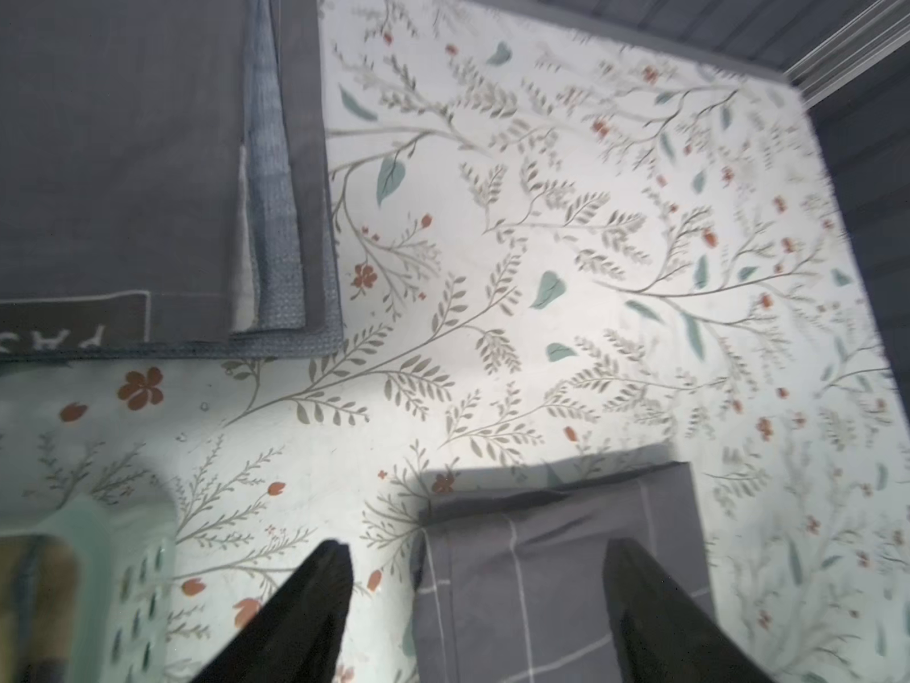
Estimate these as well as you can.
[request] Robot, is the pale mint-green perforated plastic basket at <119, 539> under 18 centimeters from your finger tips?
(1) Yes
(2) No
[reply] 1
